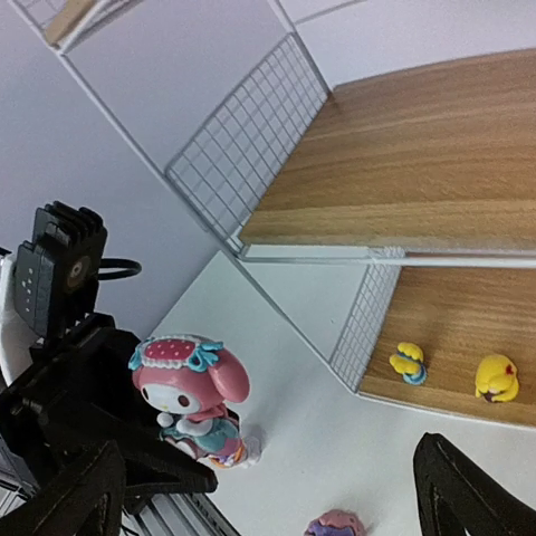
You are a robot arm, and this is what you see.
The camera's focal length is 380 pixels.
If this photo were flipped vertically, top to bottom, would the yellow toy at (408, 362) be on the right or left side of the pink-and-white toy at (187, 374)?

right

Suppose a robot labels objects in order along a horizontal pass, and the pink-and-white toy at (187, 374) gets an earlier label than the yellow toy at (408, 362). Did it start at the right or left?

left

